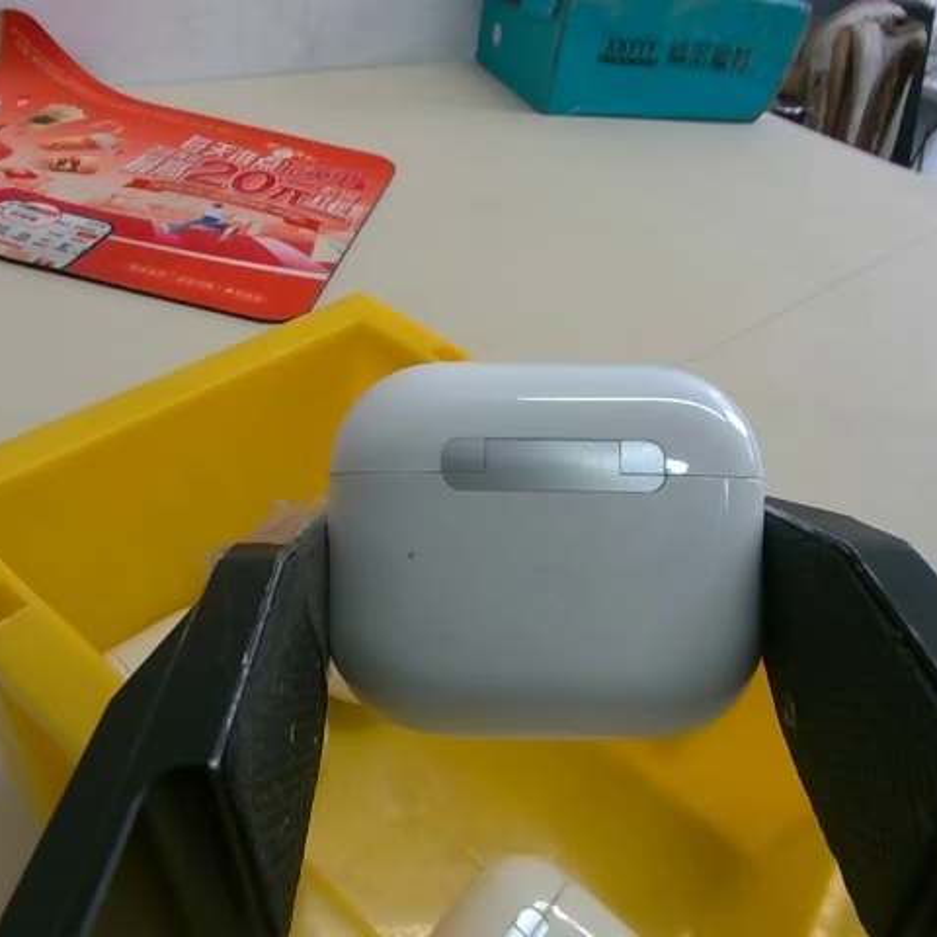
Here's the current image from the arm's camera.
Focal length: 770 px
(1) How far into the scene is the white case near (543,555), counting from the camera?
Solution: about 8.8 centimeters
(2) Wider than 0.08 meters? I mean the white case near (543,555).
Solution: nope
